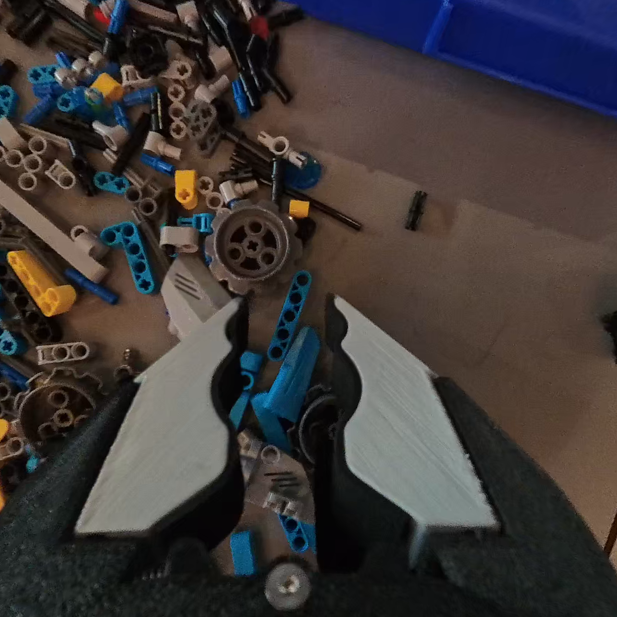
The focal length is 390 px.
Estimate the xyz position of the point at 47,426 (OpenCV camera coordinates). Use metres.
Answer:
(-0.106, 0.048, 0.148)

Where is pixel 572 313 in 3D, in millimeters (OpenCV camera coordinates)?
(114, 3, 173)

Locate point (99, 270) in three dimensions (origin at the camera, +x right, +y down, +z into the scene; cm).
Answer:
(-8.8, -1.5, 16.0)

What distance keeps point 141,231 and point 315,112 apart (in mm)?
92

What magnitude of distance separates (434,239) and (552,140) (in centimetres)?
6.7

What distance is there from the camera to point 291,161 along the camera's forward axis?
0.554 feet

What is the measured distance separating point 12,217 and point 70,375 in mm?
75

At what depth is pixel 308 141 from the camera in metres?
0.176

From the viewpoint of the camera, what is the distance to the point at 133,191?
16.5 centimetres

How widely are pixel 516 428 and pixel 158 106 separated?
20.6 cm

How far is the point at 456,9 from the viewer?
134mm

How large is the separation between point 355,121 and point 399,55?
34 millimetres

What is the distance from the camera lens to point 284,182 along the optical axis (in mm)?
168

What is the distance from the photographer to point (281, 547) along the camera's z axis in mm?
159

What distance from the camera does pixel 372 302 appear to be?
0.171 metres

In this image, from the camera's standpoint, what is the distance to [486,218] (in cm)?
17.6

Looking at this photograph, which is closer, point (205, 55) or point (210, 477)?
point (210, 477)

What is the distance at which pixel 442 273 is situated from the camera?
0.568 feet

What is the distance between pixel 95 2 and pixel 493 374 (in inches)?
9.13
